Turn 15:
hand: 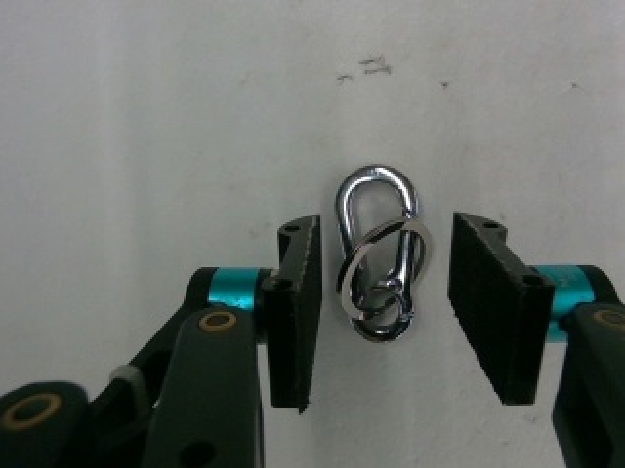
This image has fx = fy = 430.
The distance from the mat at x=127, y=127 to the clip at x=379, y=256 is 8.4 centimetres.
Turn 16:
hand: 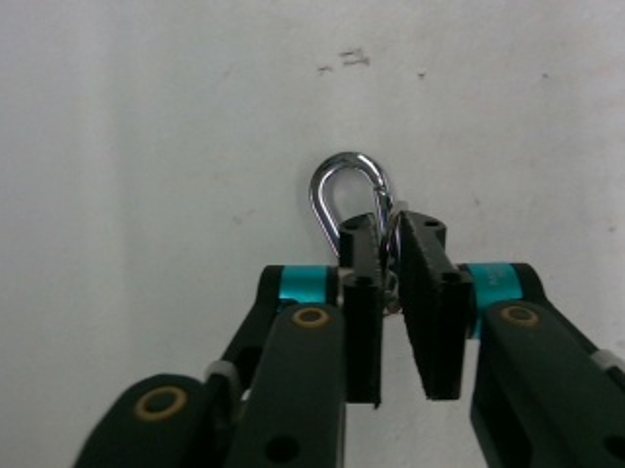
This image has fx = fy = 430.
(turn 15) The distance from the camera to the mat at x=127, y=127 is 13.1 centimetres.
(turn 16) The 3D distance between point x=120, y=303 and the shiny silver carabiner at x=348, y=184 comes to 7.8 centimetres.
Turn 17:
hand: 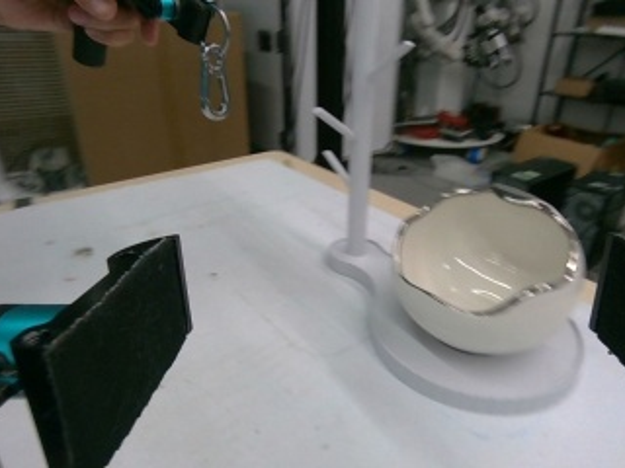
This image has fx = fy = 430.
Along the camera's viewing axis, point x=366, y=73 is 36.3 centimetres out.
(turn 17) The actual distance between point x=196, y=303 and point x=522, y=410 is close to 27.7 centimetres.
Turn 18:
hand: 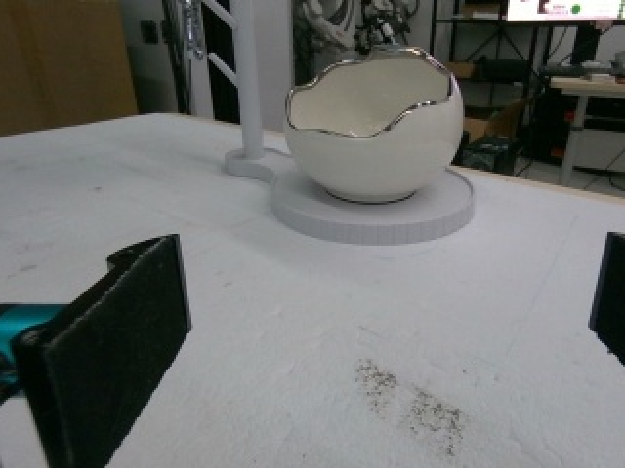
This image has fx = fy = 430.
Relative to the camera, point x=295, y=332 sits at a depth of 20.9 centimetres.
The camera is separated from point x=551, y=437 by 14.8 centimetres.
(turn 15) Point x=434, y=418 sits 11.9 centimetres from the camera.
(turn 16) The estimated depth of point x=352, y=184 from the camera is 12.7 centimetres.
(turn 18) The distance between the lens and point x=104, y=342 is 6.7 centimetres.
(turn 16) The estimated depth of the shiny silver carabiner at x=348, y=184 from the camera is 12.7 centimetres.
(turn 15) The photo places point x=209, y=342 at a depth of 6.6 centimetres.
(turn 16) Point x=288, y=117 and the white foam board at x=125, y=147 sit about 5.0 centimetres from each other.
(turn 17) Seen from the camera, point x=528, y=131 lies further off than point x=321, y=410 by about 222.5 centimetres.
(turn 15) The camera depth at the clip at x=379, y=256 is 12.1 centimetres.
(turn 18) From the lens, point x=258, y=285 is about 24.6 centimetres away.
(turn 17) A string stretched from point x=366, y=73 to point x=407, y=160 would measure 274.7 centimetres.
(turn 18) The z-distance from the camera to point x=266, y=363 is 19.0 centimetres.
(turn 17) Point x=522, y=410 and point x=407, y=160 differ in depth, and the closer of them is point x=522, y=410.
